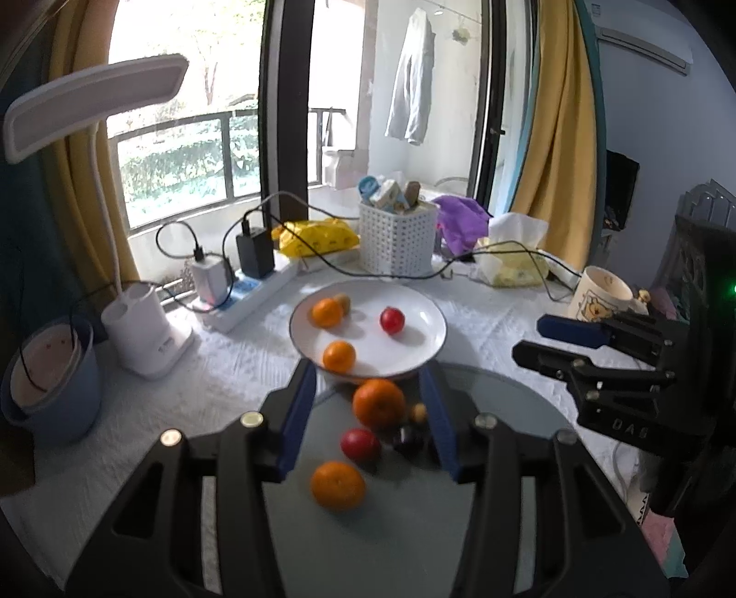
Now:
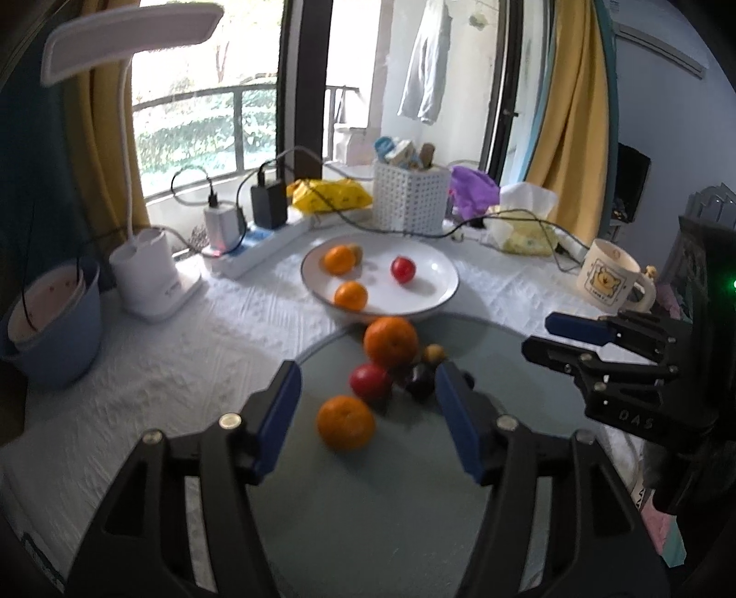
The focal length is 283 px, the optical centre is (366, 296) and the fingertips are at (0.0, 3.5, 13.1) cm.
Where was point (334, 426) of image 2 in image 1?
[327, 491]
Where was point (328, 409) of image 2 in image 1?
[320, 475]
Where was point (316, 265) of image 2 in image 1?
[304, 319]
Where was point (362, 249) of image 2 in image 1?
[350, 299]
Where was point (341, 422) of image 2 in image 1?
[333, 488]
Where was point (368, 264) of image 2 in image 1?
[357, 313]
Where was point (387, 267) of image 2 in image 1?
[376, 316]
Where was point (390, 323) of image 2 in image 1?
[377, 387]
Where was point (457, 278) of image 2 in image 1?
[445, 327]
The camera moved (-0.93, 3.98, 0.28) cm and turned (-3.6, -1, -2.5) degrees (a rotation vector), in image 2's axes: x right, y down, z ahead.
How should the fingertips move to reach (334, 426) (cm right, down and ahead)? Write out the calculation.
Same point in image 1: (327, 491)
Lens distortion: too large to triangulate
Estimated depth ≈ 16.2 cm
Right of the camera ≈ -2.0 cm
Down from the camera ≈ 8.0 cm
From the fingertips = (right, down, depth) - fingertips = (-2.0, 8.0, 16.2) - (0.0, 3.5, 13.1) = (-2.0, 4.5, 3.1) cm
Between the fingers? no
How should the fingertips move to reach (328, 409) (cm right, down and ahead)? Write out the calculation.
Same point in image 1: (320, 475)
Lens distortion: too large to triangulate
Estimated depth ≈ 16.8 cm
Right of the camera ≈ -2.4 cm
Down from the camera ≈ 7.2 cm
From the fingertips = (right, down, depth) - fingertips = (-2.4, 7.2, 16.8) - (0.0, 3.5, 13.1) = (-2.4, 3.7, 3.7) cm
Between the fingers? no
